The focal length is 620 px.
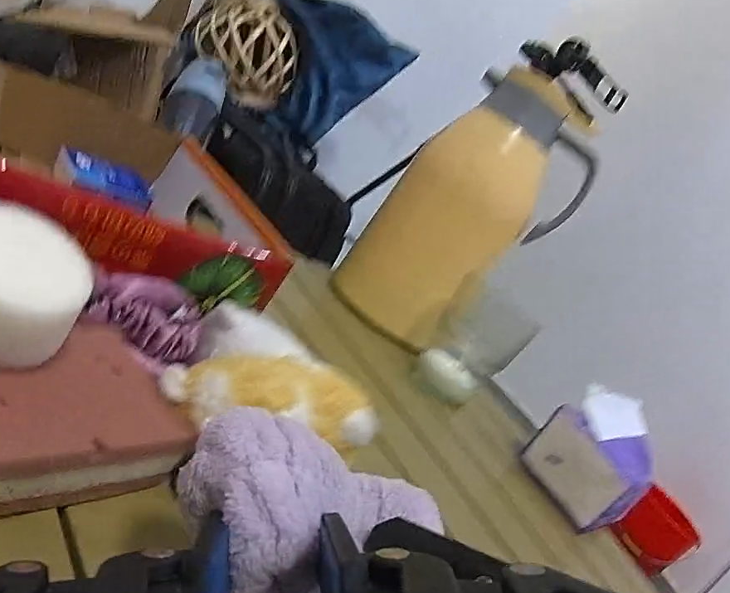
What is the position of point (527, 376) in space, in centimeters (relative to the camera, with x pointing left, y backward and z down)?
(-62.5, -230.5, 29.4)

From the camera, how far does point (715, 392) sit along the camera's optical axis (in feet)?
6.12

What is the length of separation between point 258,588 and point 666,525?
201.2cm

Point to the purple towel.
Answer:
(281, 478)

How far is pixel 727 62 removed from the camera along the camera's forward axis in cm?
197.4

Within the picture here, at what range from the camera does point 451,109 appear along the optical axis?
1.47 meters

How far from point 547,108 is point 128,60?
0.47 metres

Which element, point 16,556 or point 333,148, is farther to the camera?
point 333,148

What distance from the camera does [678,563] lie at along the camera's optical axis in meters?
1.81

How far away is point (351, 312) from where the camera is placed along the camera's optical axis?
633 mm

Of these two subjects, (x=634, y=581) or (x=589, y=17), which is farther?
(x=589, y=17)

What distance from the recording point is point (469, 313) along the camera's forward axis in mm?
561

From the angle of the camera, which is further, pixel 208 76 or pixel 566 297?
pixel 566 297

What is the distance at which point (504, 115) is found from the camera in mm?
610

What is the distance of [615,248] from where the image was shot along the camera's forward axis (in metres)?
2.20

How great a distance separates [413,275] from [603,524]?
30.8cm

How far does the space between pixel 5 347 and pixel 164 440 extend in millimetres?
72

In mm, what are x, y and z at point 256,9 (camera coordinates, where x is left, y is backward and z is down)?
(165, -953, -487)
